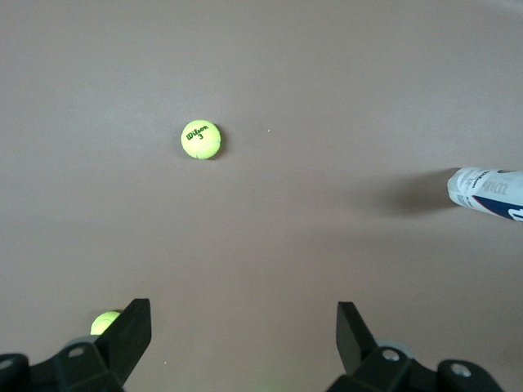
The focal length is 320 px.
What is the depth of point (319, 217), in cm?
61.9
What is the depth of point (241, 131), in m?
0.598
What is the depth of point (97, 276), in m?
0.647
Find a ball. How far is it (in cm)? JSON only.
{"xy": [200, 135], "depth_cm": 54.0}
